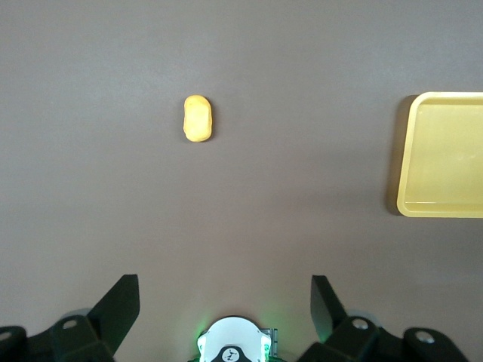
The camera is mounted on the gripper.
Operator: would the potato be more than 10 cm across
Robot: no
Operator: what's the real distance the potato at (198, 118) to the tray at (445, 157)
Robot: about 52.8 cm
